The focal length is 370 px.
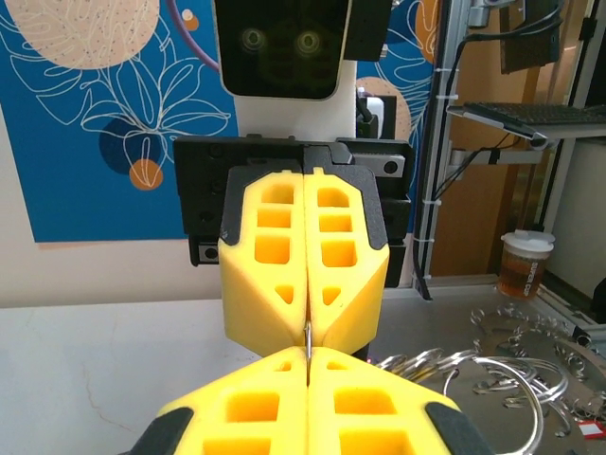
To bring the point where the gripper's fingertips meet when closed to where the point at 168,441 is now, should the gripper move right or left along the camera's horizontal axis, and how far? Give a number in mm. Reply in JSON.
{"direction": "left", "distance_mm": 22}

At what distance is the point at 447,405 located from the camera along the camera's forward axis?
0.210 feet

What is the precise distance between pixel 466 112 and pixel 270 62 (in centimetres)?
60.8

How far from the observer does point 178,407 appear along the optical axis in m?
0.066

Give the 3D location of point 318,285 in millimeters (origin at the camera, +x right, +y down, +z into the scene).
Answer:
(4, 16, 99)

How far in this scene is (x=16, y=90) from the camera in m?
0.636

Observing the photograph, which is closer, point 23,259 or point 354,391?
point 354,391

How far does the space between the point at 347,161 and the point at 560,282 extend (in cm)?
287.6

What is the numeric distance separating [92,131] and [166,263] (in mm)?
285

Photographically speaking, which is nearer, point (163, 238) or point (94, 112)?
point (94, 112)

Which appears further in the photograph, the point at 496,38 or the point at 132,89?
the point at 132,89

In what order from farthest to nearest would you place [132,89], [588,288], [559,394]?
[588,288] > [132,89] > [559,394]

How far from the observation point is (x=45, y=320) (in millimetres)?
696

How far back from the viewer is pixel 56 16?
0.605 metres

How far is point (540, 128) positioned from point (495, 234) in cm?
56.5

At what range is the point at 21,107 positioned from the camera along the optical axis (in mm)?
646

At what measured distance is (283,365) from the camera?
3.22 inches

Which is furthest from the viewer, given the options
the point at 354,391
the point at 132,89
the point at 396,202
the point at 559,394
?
the point at 132,89

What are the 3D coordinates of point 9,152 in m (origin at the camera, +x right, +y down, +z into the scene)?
(-0.533, -0.136, 0.668)

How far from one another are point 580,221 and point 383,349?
228.5 centimetres

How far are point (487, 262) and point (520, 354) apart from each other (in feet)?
1.734

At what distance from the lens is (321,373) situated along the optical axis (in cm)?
7.6

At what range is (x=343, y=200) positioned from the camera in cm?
12.6

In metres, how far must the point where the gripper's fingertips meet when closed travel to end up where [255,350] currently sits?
0.019

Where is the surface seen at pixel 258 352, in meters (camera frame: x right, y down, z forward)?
(-0.012, 0.035, 0.104)

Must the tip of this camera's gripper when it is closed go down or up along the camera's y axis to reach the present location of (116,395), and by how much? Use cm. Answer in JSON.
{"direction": "down", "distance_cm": 20.8}

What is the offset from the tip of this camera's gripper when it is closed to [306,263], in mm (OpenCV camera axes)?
(-1, -24, 11)
